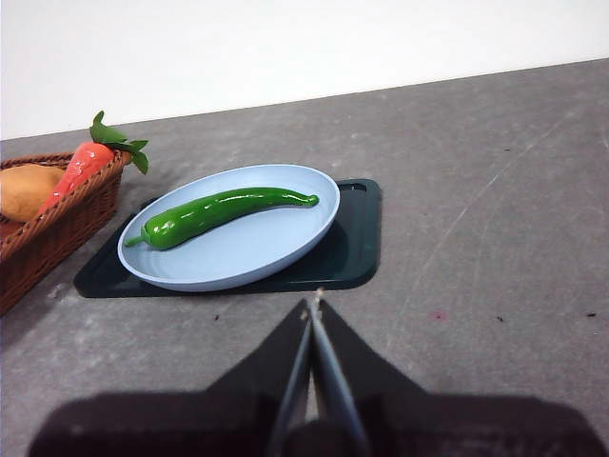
(1) depth from camera for the pale blue oval plate at x=258, y=249
Tell me briefly.
Solution: I'd say 37.3 centimetres.
(2) how far away is the black tray at x=357, y=243 from the pale blue oval plate at x=258, y=249
Tell me briefly.
Solution: About 8.6 centimetres, straight-line.
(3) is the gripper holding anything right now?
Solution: no, the gripper isn't holding anything.
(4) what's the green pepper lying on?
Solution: a pale blue plate
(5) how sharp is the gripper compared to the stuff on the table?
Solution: the gripper is blurrier
